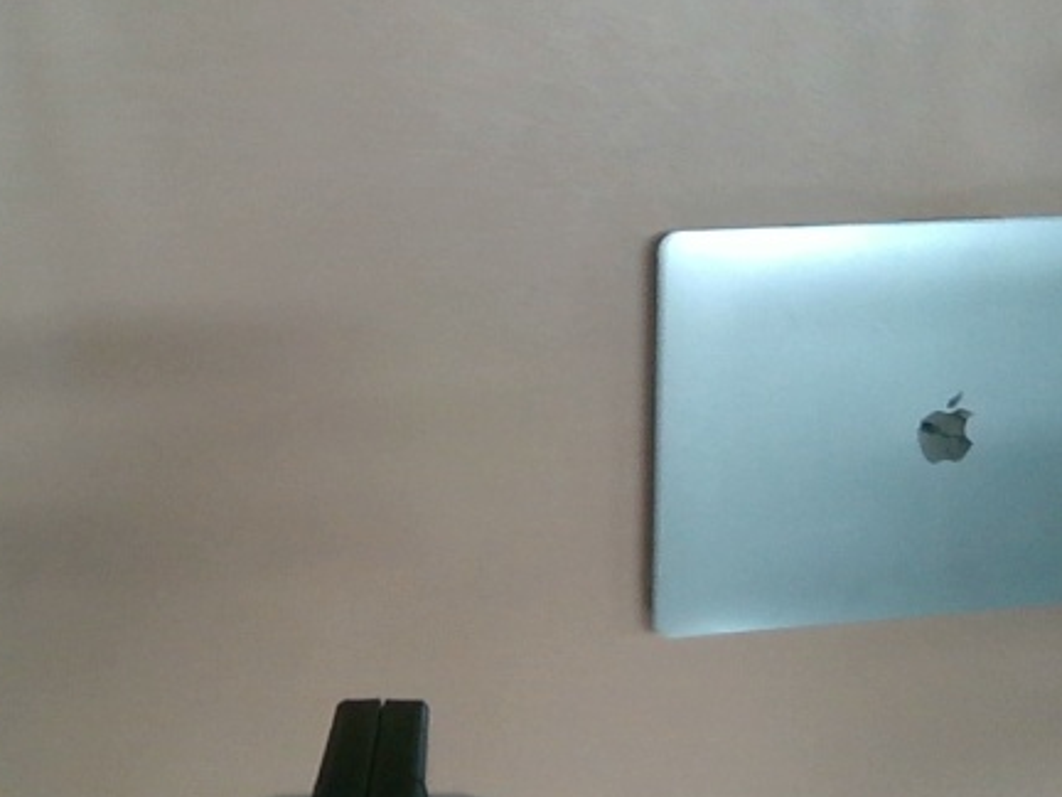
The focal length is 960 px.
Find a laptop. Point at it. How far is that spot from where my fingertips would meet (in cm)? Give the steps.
Where the fingertips would meet: at (382, 754), depth: about 16.4 cm
Laptop: at (923, 419), depth: about 48.6 cm
Forward = object depth - fingertip depth = 48.6 - 16.4 = 32.2 cm
Right of the fingertips: about 25.6 cm
Down from the fingertips: about -4.9 cm
Distance = sqrt(forward^2 + right^2 + down^2) = sqrt(32.2^2 + 25.6^2 + (-4.9)^2) = 41.4 cm
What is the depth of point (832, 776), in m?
0.54
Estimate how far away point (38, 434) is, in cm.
44.4
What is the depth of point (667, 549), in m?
0.49
